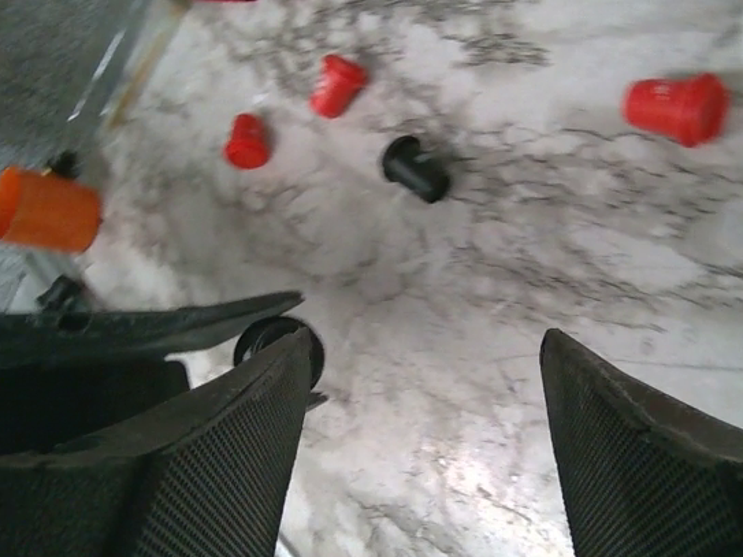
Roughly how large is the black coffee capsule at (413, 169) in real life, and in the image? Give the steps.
True size ≈ 4.8 cm
Endpoints: (389, 147), (442, 197)
Apparent size = √((442 - 389)² + (197 - 147)²) = 73 px
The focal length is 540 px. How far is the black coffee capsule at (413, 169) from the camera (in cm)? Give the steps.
Distance = focal length · true size / apparent size = 540 · 4.8 / 73 = 35.5 cm
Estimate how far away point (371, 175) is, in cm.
40.7
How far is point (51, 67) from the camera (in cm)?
65.5
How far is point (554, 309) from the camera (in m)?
0.314
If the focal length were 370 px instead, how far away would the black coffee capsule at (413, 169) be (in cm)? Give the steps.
Distance = focal length · true size / apparent size = 370 · 4.8 / 73 = 24.3 cm
